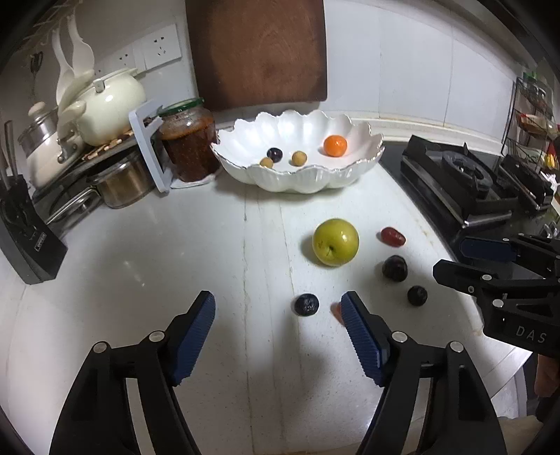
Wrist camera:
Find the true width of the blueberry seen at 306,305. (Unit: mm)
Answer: 22 millimeters
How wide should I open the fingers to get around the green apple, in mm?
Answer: 47 millimeters
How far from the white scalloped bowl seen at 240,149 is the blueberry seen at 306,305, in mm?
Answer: 312 millimeters
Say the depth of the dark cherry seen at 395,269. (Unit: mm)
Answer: 191 millimeters
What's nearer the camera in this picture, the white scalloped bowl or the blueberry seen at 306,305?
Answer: the blueberry
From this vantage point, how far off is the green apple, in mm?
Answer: 198 millimeters
